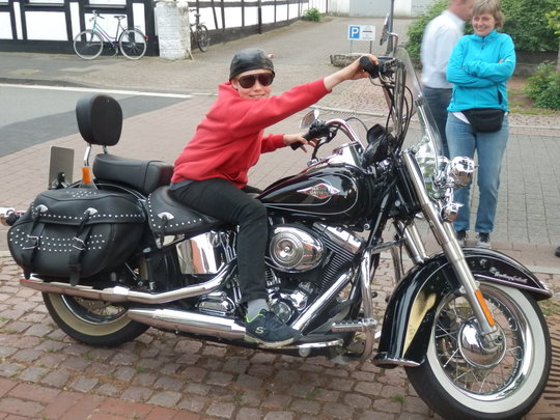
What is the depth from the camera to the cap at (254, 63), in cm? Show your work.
Opposite edges: (229, 67), (272, 61)
Actual size parallel to the image plane ≈ 16.7 cm
Size in the image = sqrt((272 - 229)^2 + (67 - 61)^2) = 43 px
Focal length ≈ 650 px
Distance from the camera = focal length * actual size / size in the image = 650 * 16.7 / 43 = 252.4 cm
